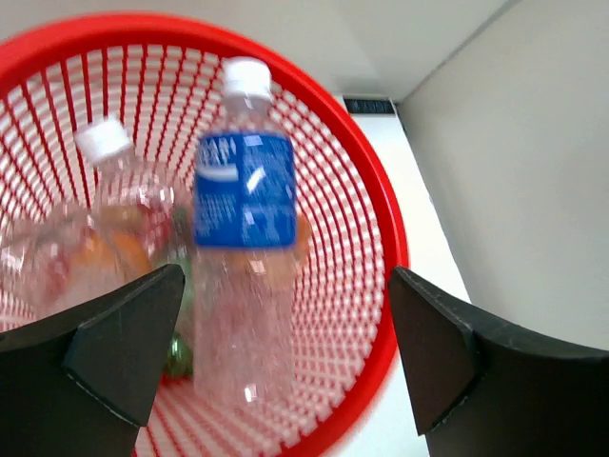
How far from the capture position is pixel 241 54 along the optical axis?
0.285 meters

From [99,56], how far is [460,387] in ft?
0.892

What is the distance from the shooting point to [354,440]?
0.423 meters

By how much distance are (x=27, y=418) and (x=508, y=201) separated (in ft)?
1.929

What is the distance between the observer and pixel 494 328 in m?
0.083

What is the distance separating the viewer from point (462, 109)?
577 mm

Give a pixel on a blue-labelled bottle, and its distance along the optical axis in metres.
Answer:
[245,189], 0.213 metres

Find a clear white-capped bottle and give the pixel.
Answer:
(107, 157)

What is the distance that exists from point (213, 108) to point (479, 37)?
441 mm

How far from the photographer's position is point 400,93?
25.37 inches

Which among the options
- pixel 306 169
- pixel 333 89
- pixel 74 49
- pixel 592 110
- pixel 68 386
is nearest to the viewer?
pixel 68 386

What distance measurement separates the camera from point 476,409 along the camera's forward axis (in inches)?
2.97

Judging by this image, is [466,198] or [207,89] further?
[466,198]

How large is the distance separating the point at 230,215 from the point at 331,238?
0.383ft

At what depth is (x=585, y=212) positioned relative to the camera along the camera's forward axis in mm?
447

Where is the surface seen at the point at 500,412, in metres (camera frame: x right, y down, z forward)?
(0.037, 0.032, 0.066)

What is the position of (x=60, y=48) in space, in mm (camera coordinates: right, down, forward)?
(-137, -106, 214)

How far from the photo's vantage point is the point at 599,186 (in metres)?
0.431

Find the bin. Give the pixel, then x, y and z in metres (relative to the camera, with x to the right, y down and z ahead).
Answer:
[383,221], at (0.067, -0.008, 0.291)

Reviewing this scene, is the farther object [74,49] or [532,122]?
[532,122]
